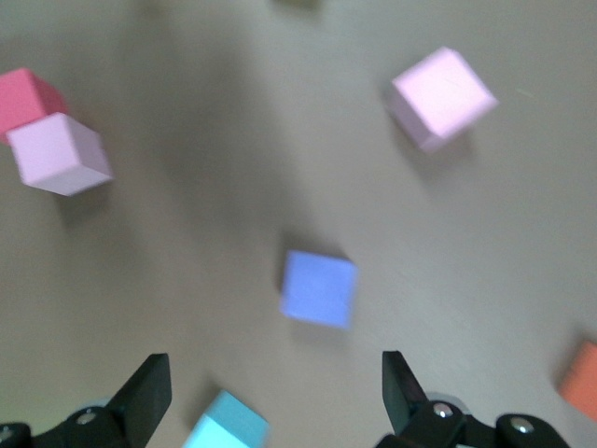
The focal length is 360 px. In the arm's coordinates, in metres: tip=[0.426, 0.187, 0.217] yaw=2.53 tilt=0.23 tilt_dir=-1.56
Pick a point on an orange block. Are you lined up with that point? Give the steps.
Orange block: at (579, 385)
Where the gripper would land: (312, 304)
Gap right in the picture ≈ 0.253 m
Gap up in the picture ≈ -0.084 m
Picture right, in the arm's axes = (cos(yaw), sin(yaw)) = (cos(2.53), sin(2.53)) = (-0.819, 0.574)
Picture up, in the arm's axes = (-sin(yaw), cos(yaw)) = (-0.574, -0.819)
Move = gap right * picture right + gap up * picture up = 0.253 * (-0.819, 0.574) + (-0.084) * (-0.574, -0.819) = (-0.159, 0.214) m
New position = tip + move = (0.426, 0.187) + (-0.159, 0.214) = (0.267, 0.401) m
Length of the move = sqrt((-0.159)^2 + 0.214^2) = 0.267 m
Lined up (within 0.02 m)? 0.267 >= 0.02, so no
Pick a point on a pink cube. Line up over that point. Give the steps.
Pink cube: at (438, 98)
Where the gripper would land: (312, 304)
Gap right in the picture ≈ 0.117 m
Gap up in the picture ≈ 0.185 m
Picture right, in the arm's axes = (cos(yaw), sin(yaw)) = (cos(2.53), sin(2.53)) = (-0.819, 0.574)
Picture up, in the arm's axes = (-sin(yaw), cos(yaw)) = (-0.574, -0.819)
Move = gap right * picture right + gap up * picture up = 0.117 * (-0.819, 0.574) + 0.185 * (-0.574, -0.819) = (-0.202, -0.084) m
New position = tip + move = (0.426, 0.187) + (-0.202, -0.084) = (0.224, 0.103) m
Length of the move = sqrt((-0.202)^2 + (-0.084)^2) = 0.219 m
Already lined up (within 0.02 m)? 0.219 >= 0.02, so no
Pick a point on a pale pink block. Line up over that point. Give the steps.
Pale pink block: at (61, 159)
Where the gripper would land: (312, 304)
Gap right in the picture ≈ -0.258 m
Gap up in the picture ≈ 0.145 m
Picture right, in the arm's axes = (cos(yaw), sin(yaw)) = (cos(2.53), sin(2.53)) = (-0.819, 0.574)
Picture up, in the arm's axes = (-sin(yaw), cos(yaw)) = (-0.574, -0.819)
Move = gap right * picture right + gap up * picture up = -0.258 * (-0.819, 0.574) + 0.145 * (-0.574, -0.819) = (0.128, -0.267) m
New position = tip + move = (0.426, 0.187) + (0.128, -0.267) = (0.554, -0.080) m
Length of the move = sqrt(0.128^2 + (-0.267)^2) = 0.296 m
Already lined up (within 0.02 m)? 0.296 >= 0.02, so no
